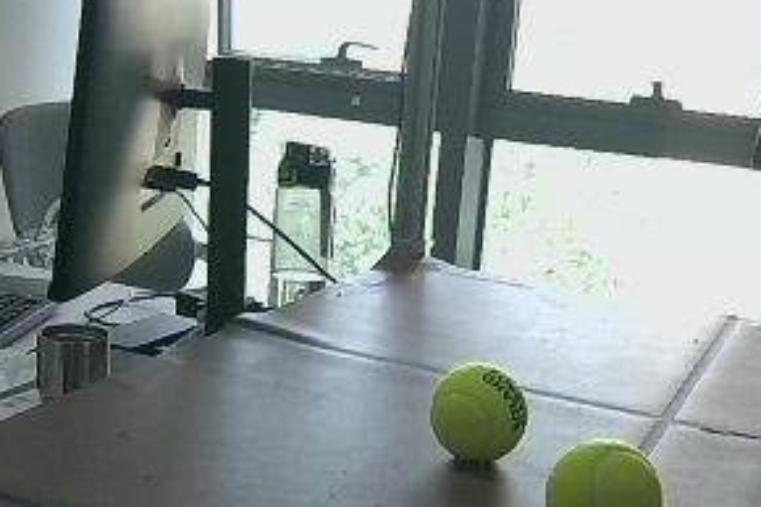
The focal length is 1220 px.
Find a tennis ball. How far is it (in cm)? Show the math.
Pixel: (604, 484)
Edges: (547, 496), (659, 496)
Apparent size = 659 - 547 = 112 px
True size ≈ 6.4 cm
Distance from the camera = focal length · true size / apparent size = 1220 · 6.4 / 112 = 69.7 cm
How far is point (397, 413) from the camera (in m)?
0.925
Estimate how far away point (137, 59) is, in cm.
111.3
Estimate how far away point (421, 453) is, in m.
0.849
